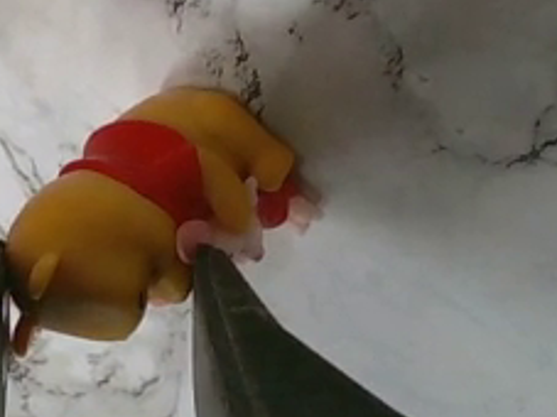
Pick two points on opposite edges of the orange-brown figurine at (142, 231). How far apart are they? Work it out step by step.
Actual span ≈ 2.8 cm
Edges: (87, 141), (183, 298)
Span in pixels = √((183 - 87)² + (298 - 141)²) = 184 px
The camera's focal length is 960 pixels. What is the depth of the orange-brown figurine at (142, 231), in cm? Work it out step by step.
Distance from the camera = focal length × actual span / span in pixels = 960 × 2.8 / 184 = 14.6 cm
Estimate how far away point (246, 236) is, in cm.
15.0
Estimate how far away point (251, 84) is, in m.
0.154
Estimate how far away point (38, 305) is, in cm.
13.6
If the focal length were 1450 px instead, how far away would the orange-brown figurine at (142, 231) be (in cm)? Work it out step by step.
Distance from the camera = focal length × actual span / span in pixels = 1450 × 2.8 / 184 = 22.1 cm
